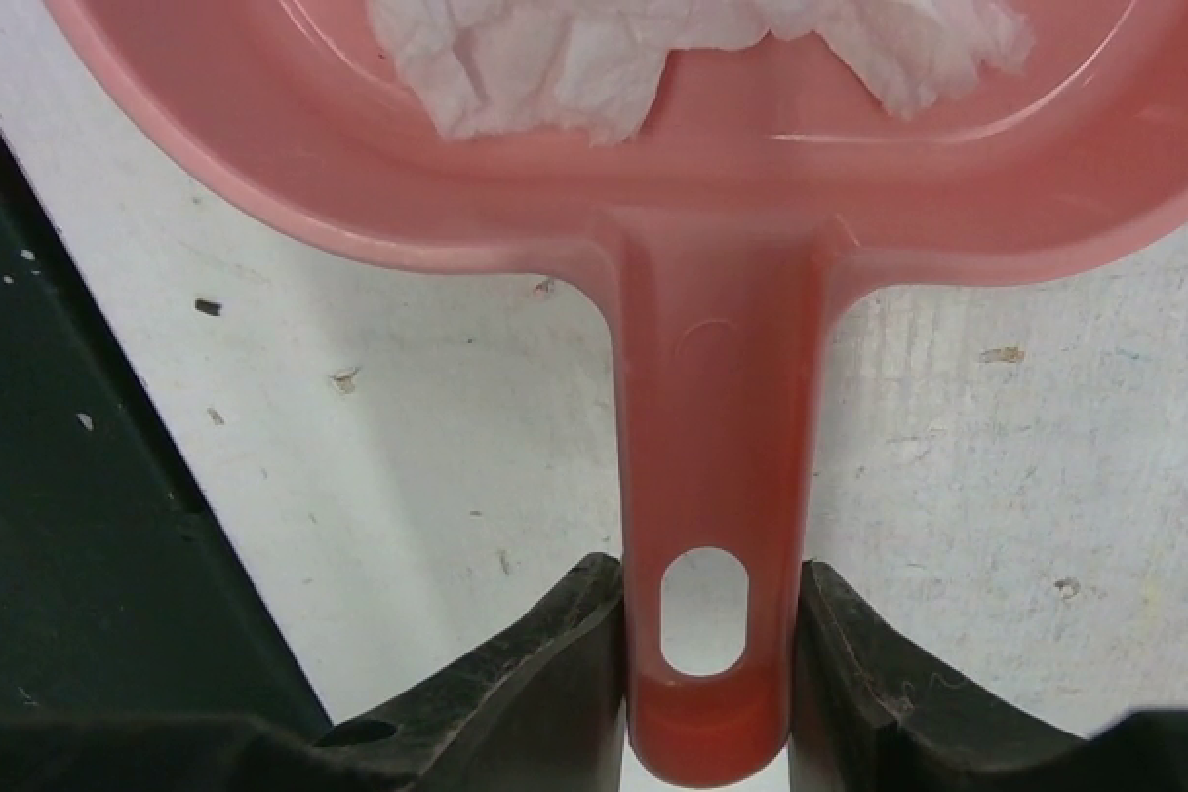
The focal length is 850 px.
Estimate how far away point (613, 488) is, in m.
0.166
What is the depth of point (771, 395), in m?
0.107
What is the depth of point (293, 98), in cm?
10.7
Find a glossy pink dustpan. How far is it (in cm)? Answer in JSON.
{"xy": [781, 203], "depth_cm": 10.5}
